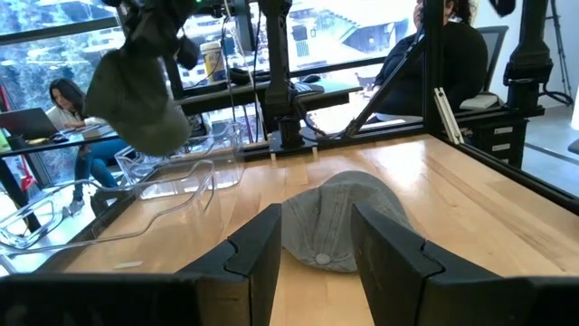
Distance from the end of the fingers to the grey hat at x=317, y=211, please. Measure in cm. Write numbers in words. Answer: twenty-eight centimetres
